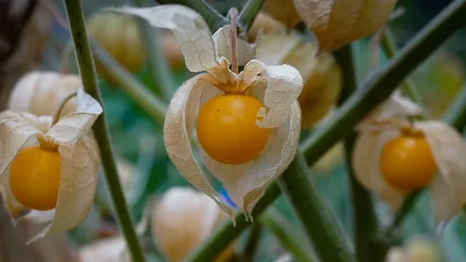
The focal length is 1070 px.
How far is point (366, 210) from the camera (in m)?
0.399
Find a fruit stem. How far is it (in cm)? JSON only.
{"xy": [234, 38], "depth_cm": 27.0}
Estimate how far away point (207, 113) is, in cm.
27.2
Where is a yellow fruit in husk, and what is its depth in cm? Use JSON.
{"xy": [315, 82], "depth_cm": 39.3}
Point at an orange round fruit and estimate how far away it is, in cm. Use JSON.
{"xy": [231, 129], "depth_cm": 26.8}
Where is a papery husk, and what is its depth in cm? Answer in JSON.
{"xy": [227, 81], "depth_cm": 27.9}
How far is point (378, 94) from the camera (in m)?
0.340
